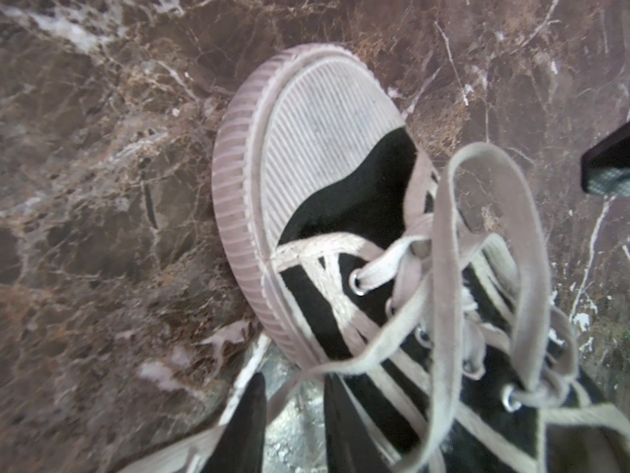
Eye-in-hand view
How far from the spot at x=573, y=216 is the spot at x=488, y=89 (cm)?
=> About 14.2 cm.
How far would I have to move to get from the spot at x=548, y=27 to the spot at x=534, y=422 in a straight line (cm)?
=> Just about 30.4 cm.
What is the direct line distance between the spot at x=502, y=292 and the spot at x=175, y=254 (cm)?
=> Roughly 13.6 cm.
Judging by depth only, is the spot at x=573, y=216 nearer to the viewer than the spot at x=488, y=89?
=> No.
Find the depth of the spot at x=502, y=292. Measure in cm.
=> 11.7 cm.
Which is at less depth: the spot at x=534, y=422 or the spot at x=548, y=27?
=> Pretty sure it's the spot at x=534, y=422.
